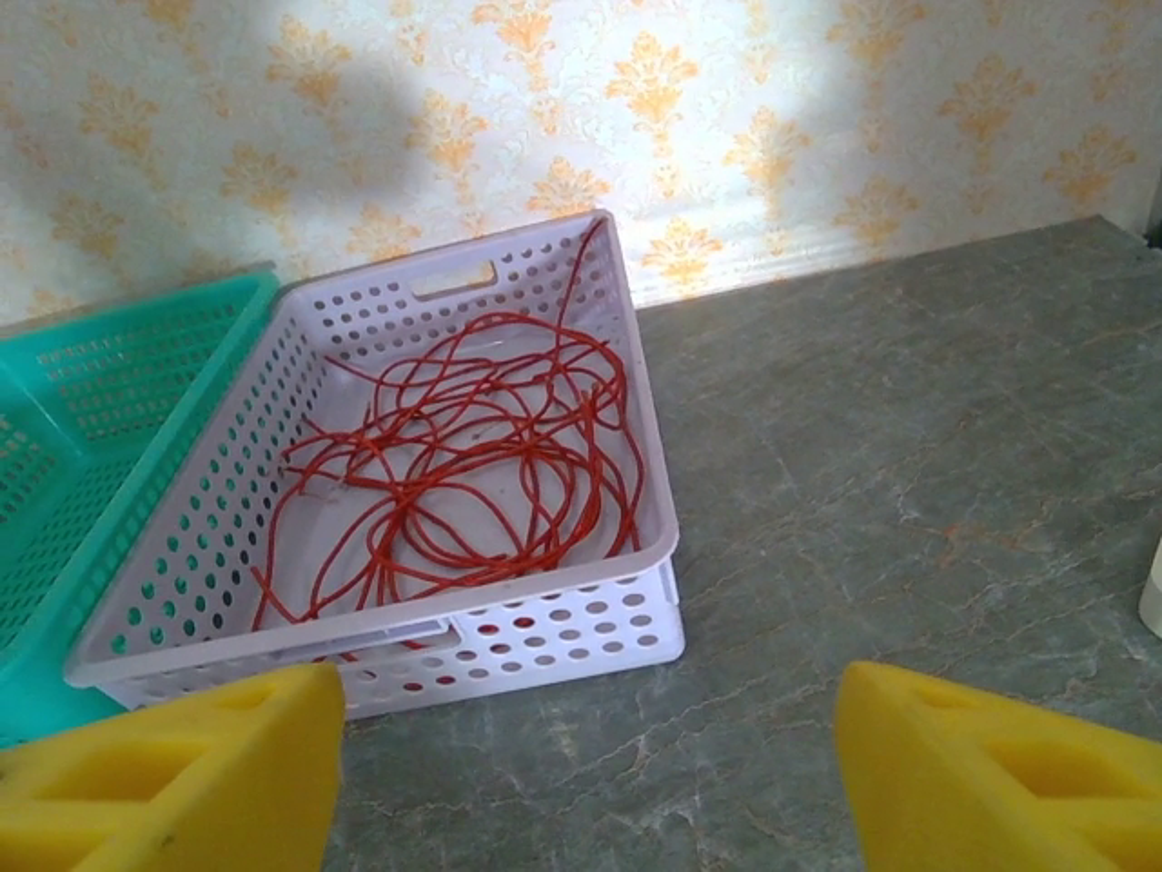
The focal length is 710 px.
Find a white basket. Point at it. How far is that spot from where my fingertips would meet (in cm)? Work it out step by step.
Where the fingertips would meet: pixel (591, 697), depth ≈ 9.3 cm
White basket: pixel (590, 636), depth ≈ 28.9 cm
Forward = object depth − fingertip depth = 28.9 − 9.3 = 19.6 cm
Right of the fingertips ≈ 0.1 cm
Down from the fingertips ≈ 4.9 cm
Straight-line distance = √(forward² + right² + down²) = √(19.6² + 0.1² + 4.9²) = 20.2 cm
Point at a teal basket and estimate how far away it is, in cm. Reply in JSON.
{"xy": [111, 391], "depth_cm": 55.3}
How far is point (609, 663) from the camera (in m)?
0.31
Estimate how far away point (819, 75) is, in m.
0.46
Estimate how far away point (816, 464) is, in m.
0.38
